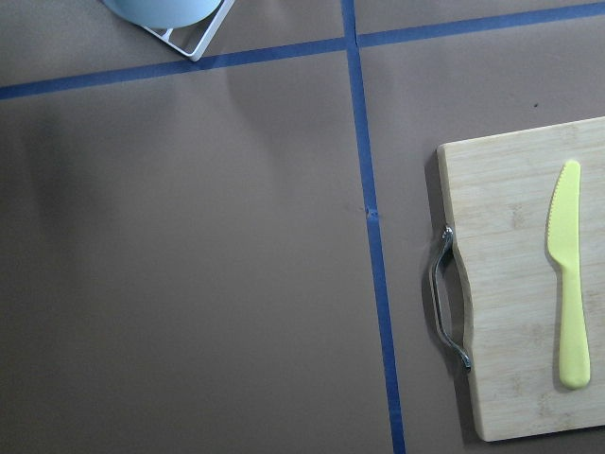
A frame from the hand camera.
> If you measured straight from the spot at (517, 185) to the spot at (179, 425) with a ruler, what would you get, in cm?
33.6 cm
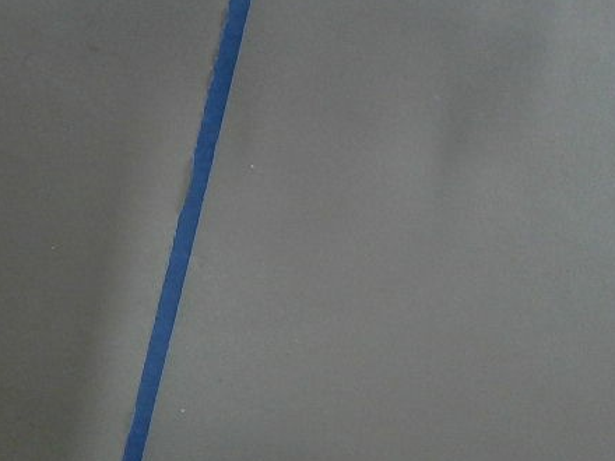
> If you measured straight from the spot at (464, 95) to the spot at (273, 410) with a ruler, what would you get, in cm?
18.7 cm
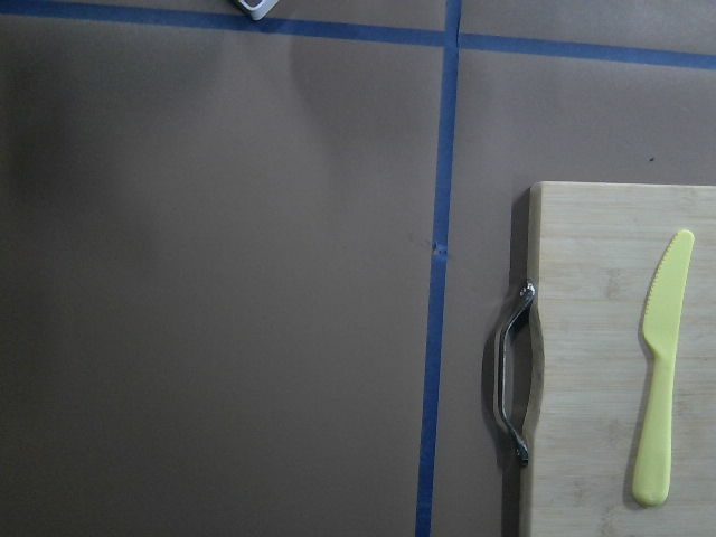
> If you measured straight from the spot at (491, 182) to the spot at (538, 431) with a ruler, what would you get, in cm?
16.2 cm
